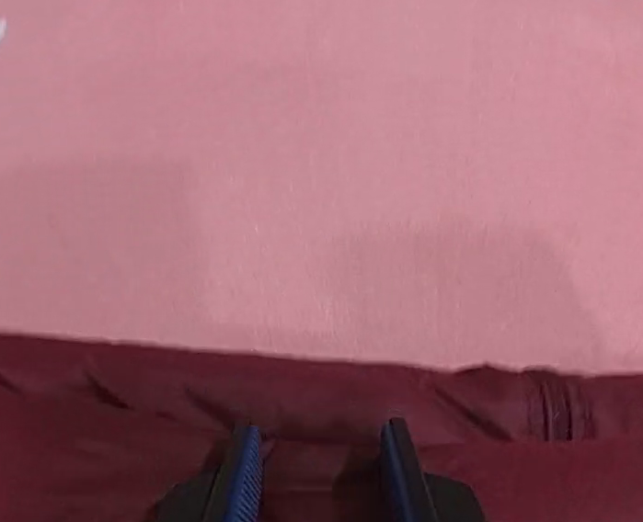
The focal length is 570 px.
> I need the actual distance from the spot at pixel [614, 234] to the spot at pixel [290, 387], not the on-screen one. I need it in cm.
17.6 centimeters
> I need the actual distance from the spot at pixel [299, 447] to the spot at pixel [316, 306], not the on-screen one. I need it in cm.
8.1 centimeters
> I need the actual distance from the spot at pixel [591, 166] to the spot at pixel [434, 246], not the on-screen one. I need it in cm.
10.5 centimeters
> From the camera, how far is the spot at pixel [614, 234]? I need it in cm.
23.1 centimeters
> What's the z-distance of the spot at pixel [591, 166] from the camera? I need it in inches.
10.1 inches
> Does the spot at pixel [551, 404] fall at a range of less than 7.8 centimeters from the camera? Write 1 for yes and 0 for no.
0
